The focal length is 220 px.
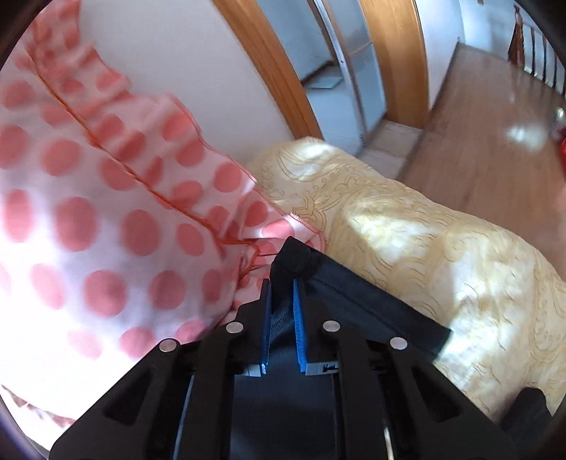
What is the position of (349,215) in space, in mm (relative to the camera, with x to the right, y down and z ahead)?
(51, -12, 161)

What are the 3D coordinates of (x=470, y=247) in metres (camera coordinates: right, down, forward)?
(0.128, 0.011, 0.109)

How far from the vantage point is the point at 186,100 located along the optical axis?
219 millimetres

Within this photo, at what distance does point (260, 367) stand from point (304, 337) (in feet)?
0.063

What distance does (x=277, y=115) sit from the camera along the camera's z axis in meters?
0.337

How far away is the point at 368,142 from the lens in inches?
45.95

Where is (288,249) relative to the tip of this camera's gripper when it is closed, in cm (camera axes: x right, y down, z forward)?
(0.2, -2.5, 0.3)

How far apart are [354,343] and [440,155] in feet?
4.235

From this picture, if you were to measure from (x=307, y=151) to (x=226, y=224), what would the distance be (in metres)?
0.109

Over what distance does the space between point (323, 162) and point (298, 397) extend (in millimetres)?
192

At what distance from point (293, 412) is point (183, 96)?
333 mm

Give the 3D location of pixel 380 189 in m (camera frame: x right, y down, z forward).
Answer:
(0.075, -0.031, 0.154)

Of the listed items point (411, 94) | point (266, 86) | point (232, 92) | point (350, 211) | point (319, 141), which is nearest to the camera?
point (350, 211)

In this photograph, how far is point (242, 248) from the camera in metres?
0.175

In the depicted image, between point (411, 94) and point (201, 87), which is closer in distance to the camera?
point (201, 87)

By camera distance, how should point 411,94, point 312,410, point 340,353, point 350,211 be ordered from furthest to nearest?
point 411,94 > point 350,211 > point 312,410 > point 340,353

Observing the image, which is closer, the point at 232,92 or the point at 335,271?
the point at 335,271

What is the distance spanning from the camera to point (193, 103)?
22.8 centimetres

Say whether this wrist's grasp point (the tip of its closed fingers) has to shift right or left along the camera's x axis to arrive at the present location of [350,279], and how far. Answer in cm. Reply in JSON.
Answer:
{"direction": "right", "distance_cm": 3.7}

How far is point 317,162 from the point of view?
196mm

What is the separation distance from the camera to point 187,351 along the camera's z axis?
0.064m

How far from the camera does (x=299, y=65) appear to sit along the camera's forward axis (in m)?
1.728

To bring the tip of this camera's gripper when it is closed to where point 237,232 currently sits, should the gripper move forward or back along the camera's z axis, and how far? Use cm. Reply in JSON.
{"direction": "forward", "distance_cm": 4.8}

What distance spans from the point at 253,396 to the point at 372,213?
16.0cm

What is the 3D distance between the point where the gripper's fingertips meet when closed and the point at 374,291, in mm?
53

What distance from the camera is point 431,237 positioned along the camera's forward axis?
0.126 meters
